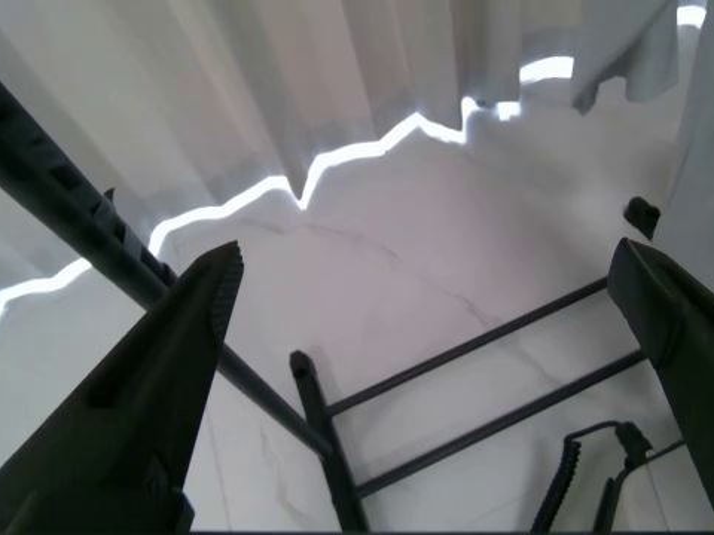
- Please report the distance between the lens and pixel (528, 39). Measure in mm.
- approximately 1128 millimetres
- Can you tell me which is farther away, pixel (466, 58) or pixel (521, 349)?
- pixel (466, 58)
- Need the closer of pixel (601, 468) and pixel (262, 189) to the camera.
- pixel (601, 468)
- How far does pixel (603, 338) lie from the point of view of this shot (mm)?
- approximately 791 millimetres
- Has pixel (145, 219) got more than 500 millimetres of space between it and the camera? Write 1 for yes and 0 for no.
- 1
